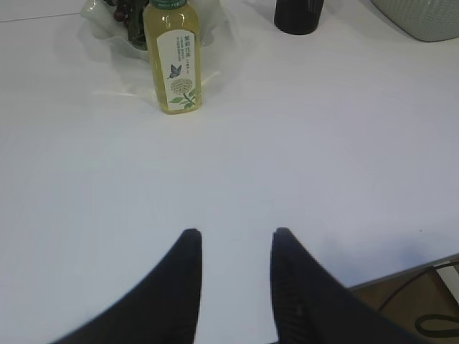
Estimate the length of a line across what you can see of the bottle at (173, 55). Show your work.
Real span: about 6.0 cm
Opposite edges: (150, 58), (200, 52)
Span in the image = sqrt((200 - 150)^2 + (58 - 52)^2) = 50 px
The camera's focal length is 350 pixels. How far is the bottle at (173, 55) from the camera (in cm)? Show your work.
Distance = focal length * real span / span in the image = 350 * 6.0 / 50 = 42.0 cm
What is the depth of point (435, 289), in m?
1.061
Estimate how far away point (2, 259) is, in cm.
35.9
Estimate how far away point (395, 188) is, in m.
0.429
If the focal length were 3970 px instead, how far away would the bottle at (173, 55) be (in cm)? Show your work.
Distance = focal length * real span / span in the image = 3970 * 6.0 / 50 = 476.4 cm
